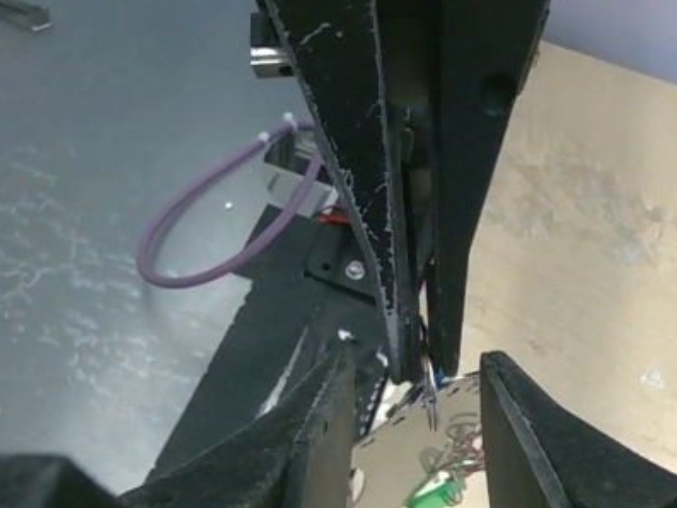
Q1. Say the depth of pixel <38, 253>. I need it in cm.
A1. 53.8 cm

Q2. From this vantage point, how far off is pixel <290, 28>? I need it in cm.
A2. 13.7 cm

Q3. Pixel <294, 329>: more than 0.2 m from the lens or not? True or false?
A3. true

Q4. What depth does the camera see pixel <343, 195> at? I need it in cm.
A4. 16.8 cm

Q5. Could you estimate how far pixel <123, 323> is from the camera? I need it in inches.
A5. 20.2 in

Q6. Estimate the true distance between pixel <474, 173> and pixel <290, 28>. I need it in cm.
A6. 5.1 cm

